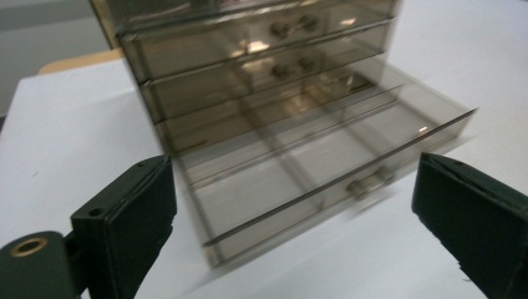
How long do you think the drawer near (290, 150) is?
22.6 centimetres

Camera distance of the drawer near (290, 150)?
22.8 centimetres

